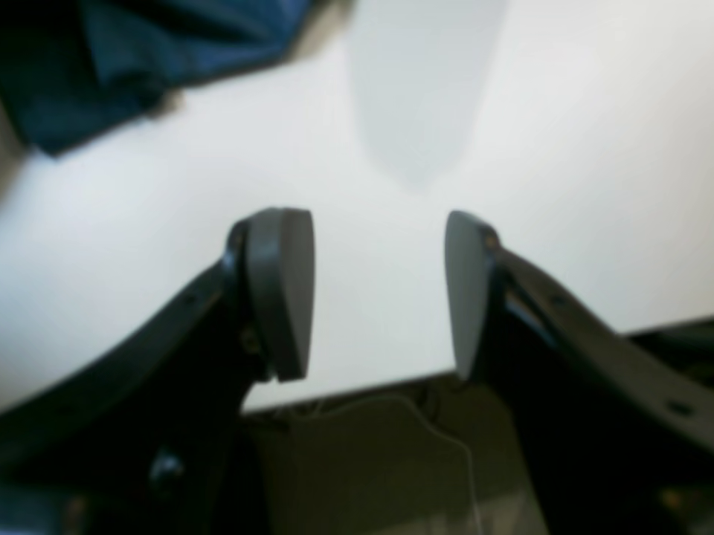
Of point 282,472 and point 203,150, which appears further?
point 282,472

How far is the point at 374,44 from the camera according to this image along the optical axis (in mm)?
227

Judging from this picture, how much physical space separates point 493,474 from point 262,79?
103.4cm

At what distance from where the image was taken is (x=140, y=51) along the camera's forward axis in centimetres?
20.3

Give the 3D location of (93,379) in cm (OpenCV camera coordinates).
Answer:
(-3.9, 1.7, 6.3)

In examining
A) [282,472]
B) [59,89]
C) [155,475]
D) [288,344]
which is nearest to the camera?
[155,475]

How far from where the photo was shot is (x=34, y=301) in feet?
0.64

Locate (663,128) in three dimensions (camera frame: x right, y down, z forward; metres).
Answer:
(0.199, -0.091, 0.253)

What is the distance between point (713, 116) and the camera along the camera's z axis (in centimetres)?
26.1

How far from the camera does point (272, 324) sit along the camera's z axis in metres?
0.09

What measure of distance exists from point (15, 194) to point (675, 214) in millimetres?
367

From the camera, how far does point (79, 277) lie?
19.7cm

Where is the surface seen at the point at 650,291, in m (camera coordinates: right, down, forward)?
(0.183, 0.015, 0.243)

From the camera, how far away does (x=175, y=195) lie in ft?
0.68

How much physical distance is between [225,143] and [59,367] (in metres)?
0.13

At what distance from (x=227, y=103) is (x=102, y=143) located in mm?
62

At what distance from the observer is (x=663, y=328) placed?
9.75 inches

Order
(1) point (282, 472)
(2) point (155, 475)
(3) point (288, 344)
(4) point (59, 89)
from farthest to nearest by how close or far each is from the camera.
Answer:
(1) point (282, 472), (4) point (59, 89), (3) point (288, 344), (2) point (155, 475)

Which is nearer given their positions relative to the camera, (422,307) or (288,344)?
(288,344)

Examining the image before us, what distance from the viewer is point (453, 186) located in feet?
0.75

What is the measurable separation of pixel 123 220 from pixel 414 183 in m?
0.15

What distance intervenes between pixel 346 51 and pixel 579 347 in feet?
0.69

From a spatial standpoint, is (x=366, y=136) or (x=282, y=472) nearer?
(x=366, y=136)
